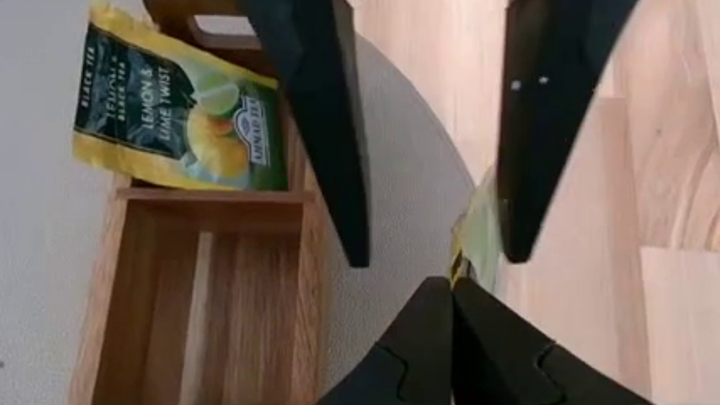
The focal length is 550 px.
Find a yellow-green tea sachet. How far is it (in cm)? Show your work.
Position in the image: (177, 122)
Endpoints: (81, 77), (280, 139)
Apparent size = sqrt((280 - 81)**2 + (139 - 77)**2) = 208 px
True size ~ 8.0 cm
Distance = focal length * true size / apparent size = 550 * 8.0 / 208 = 21.2 cm
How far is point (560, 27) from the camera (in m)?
0.088
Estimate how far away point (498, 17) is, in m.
0.292
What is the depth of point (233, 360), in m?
0.217
